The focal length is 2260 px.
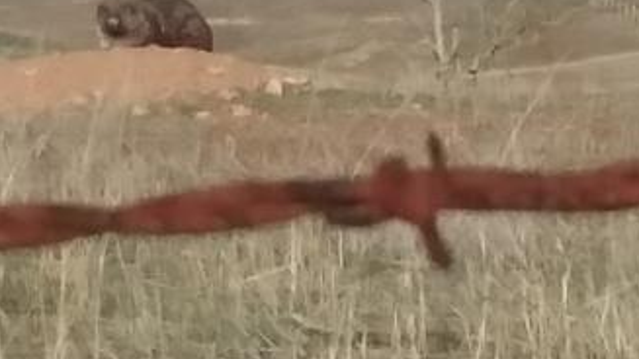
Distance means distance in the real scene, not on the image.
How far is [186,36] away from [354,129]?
15.2 meters

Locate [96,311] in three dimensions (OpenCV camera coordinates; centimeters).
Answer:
(-66, 39, 670)

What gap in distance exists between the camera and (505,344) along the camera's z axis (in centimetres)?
636

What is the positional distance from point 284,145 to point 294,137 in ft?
2.65

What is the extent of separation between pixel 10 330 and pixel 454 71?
24.7 meters

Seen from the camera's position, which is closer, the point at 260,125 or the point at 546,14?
the point at 260,125

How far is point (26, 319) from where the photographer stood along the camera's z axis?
6838 mm

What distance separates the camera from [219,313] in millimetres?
6980

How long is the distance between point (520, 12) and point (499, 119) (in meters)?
34.7

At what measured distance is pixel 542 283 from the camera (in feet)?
23.8

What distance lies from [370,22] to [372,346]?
180 ft

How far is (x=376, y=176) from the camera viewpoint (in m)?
2.74

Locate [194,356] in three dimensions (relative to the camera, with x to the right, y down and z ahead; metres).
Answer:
(-0.35, 0.50, 6.36)

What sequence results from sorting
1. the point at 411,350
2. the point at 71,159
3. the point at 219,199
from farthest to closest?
the point at 71,159 → the point at 411,350 → the point at 219,199

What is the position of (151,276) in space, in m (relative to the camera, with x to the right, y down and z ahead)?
(-0.58, 0.33, 7.86)

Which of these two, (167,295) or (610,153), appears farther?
(610,153)

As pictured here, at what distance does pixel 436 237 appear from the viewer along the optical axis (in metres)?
2.67

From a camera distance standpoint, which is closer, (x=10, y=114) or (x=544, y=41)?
(x=10, y=114)

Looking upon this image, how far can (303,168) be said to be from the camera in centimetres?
1203

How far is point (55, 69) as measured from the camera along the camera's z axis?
22911 mm

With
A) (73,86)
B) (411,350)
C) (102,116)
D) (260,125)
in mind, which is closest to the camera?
(411,350)

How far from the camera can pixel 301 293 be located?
7323 millimetres

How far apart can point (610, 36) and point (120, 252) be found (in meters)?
41.0
